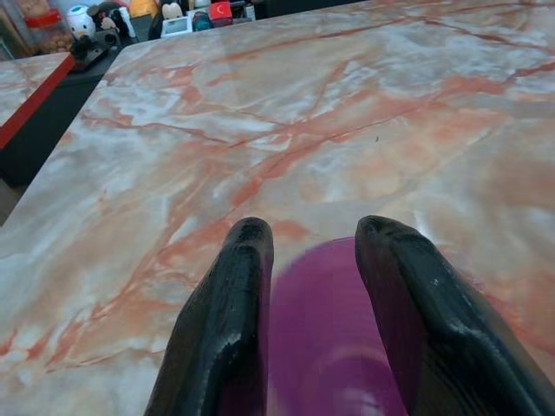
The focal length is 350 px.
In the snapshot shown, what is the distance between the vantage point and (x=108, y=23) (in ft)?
3.59

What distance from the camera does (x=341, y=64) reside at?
1.386ft

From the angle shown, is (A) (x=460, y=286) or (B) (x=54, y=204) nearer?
(A) (x=460, y=286)

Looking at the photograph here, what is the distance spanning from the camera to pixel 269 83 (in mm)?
414

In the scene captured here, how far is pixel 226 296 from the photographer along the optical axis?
6.3 centimetres

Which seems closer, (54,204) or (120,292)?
(120,292)

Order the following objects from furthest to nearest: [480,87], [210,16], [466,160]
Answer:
[210,16] → [480,87] → [466,160]

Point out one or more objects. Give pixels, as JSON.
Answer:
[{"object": "purple cup", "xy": [326, 329]}]

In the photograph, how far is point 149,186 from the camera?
0.30 m

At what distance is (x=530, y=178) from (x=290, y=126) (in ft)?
0.64

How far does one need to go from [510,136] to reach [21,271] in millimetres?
386

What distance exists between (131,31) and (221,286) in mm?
1293

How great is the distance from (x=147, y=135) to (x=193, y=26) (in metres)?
0.76

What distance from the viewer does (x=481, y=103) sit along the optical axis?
0.32 m

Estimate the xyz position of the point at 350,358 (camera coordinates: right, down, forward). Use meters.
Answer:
(0.037, 0.078, 0.179)

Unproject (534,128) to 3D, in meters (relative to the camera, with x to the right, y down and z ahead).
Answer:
(0.207, -0.063, 0.282)

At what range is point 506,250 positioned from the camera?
0.21 m

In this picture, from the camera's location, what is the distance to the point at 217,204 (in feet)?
0.89
